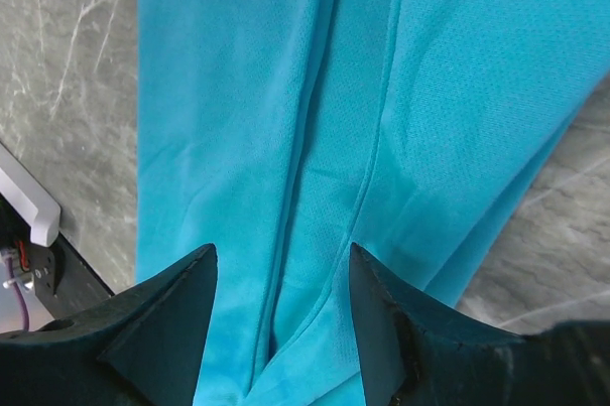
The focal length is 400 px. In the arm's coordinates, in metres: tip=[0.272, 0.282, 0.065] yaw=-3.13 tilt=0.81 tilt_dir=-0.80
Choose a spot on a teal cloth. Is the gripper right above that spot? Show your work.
Teal cloth: pixel (326, 108)
Going straight down, the gripper lands at: (343, 218)
Offset right in the image ~ -0.010 m
Offset up in the image ~ 0.049 m
Image right, in the arm's axes = (cos(yaw), sin(yaw)) = (cos(-3.13), sin(-3.13)) = (-1.000, -0.012)
Image up, in the arm's axes = (-sin(yaw), cos(yaw)) = (0.012, -1.000)
Move = offset right * image right + offset up * image up = -0.010 * (-1.000, -0.012) + 0.049 * (0.012, -1.000) = (0.011, -0.049) m
New position = tip + move = (0.272, 0.282) + (0.011, -0.049) = (0.283, 0.233) m
Length of the move = sqrt(0.011**2 + (-0.049)**2) = 0.050 m
Lined up (within 0.02 m)? 0.050 >= 0.02, so no
